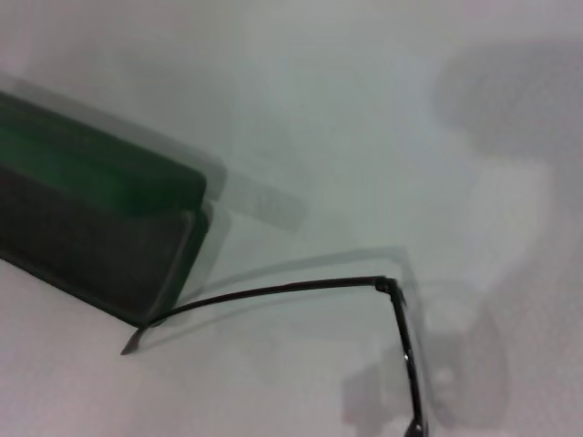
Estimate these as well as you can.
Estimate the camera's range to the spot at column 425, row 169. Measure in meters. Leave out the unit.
0.286
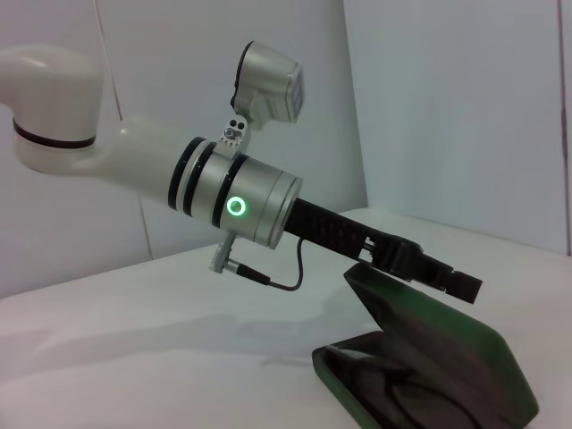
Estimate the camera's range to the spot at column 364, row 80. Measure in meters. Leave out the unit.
0.863
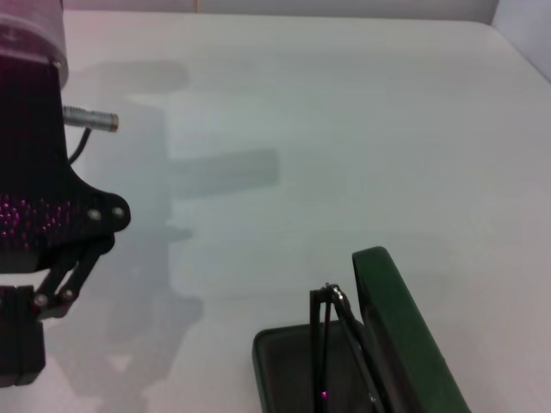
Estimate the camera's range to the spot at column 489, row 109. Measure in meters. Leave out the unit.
0.554
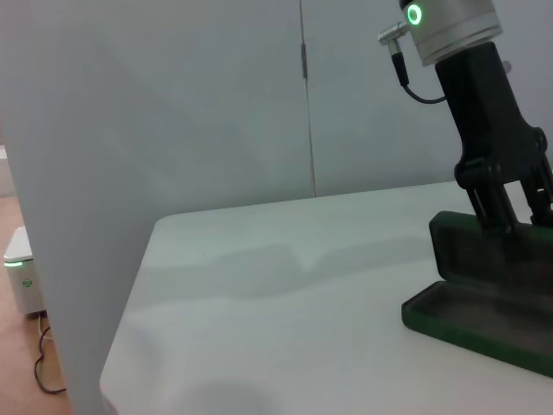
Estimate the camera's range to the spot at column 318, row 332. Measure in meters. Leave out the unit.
0.490
